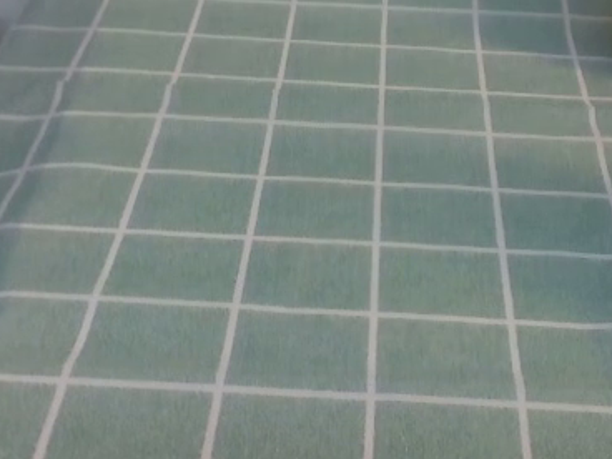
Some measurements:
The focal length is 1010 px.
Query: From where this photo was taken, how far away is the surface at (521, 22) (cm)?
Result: It's roughly 53.8 cm from the lens.
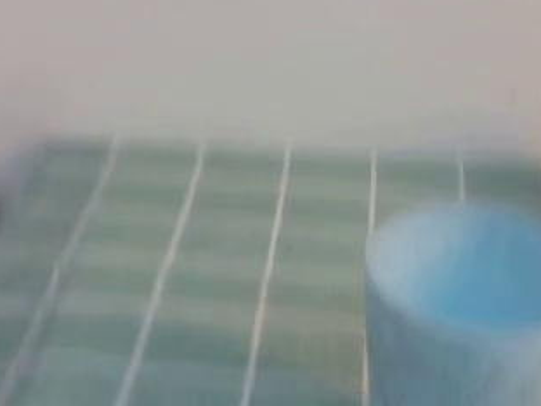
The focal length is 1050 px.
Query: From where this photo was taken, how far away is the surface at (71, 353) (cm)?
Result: It's roughly 45.2 cm from the lens.
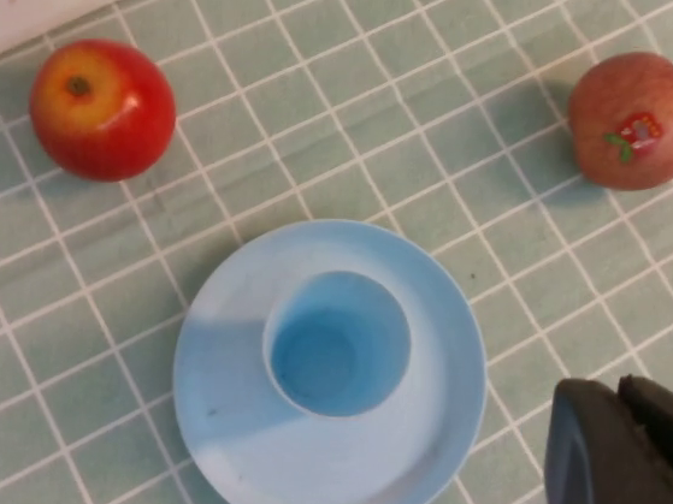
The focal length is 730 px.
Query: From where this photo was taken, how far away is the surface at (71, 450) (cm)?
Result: It's roughly 43.3 cm from the lens.
